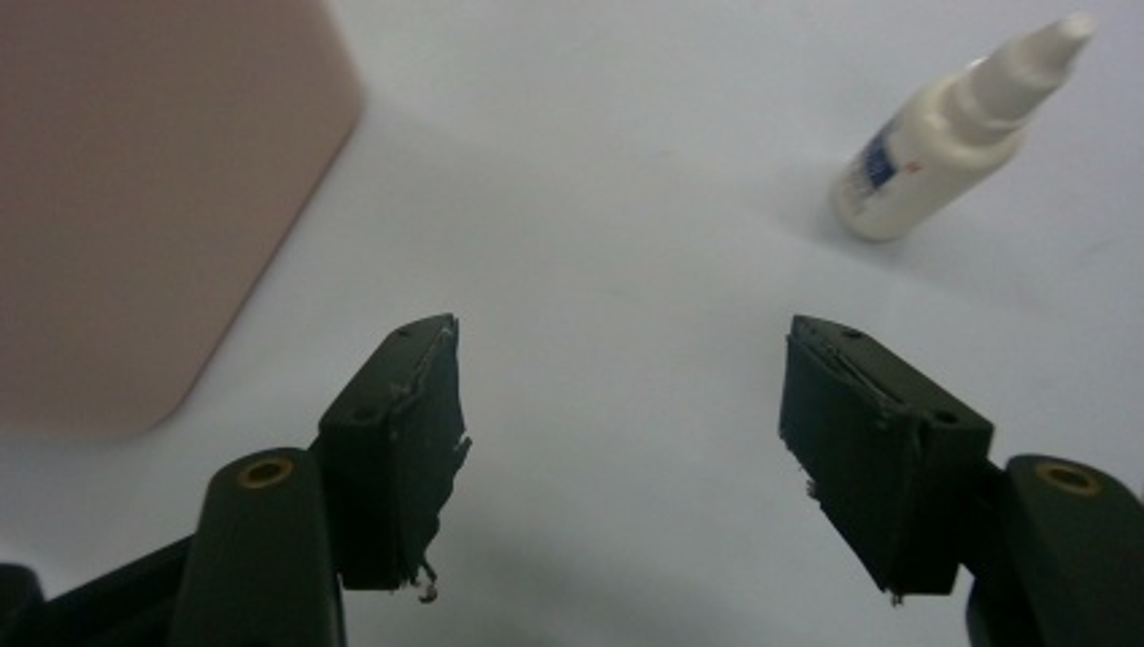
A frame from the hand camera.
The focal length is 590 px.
Input: The small white dropper bottle — real length in m? Answer in a sentence.
Output: I make the small white dropper bottle about 0.081 metres.
Input: Planning a pinch grasp on the small white dropper bottle: how wide is it in m? Answer in a sentence.
Output: My estimate is 0.028 metres.
Input: Could you estimate how far the small white dropper bottle is from the camera in m? Tell me briefly.
Output: Roughly 0.152 metres from the viewpoint.
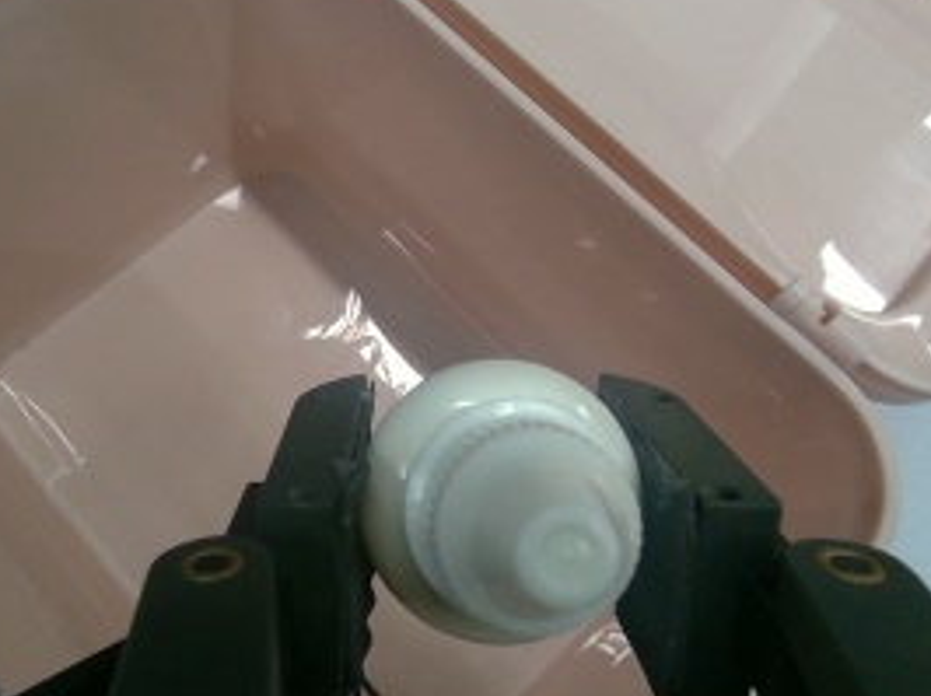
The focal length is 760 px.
Input: Planning a pinch grasp on the white capped bottle: how wide is it in m? Answer in a sentence.
Output: My estimate is 0.029 metres.
Input: Could you estimate how far the white capped bottle is from the camera in m? Tell me briefly.
Output: Roughly 0.076 metres from the viewpoint.
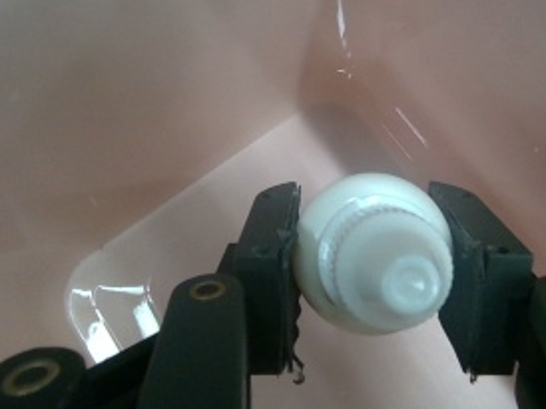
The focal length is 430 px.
Input: Planning a pinch grasp on the white bottle: how wide is it in m? Answer in a sentence.
Output: My estimate is 0.029 metres.
Input: Could you estimate how far the white bottle is from the camera in m? Tell me briefly.
Output: Roughly 0.076 metres from the viewpoint.
